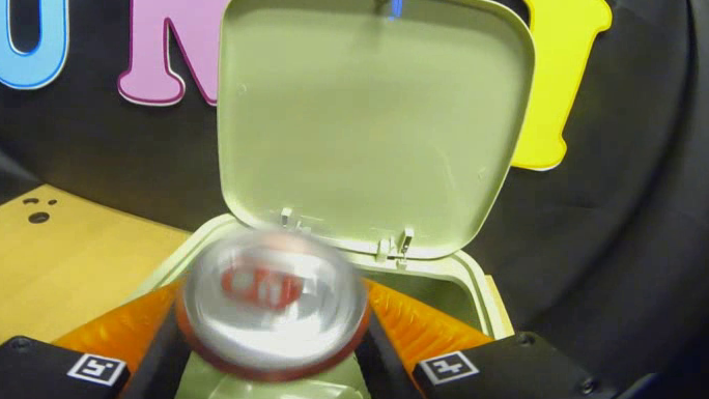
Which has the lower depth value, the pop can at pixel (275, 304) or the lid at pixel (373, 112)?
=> the pop can
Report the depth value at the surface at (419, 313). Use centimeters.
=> roughly 12.4 cm
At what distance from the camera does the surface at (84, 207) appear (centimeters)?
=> roughly 60.8 cm
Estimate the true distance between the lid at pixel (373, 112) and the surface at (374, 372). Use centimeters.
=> roughly 15.0 cm
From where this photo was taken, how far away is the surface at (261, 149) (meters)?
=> roughly 0.203 m
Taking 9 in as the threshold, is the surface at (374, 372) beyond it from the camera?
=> nope
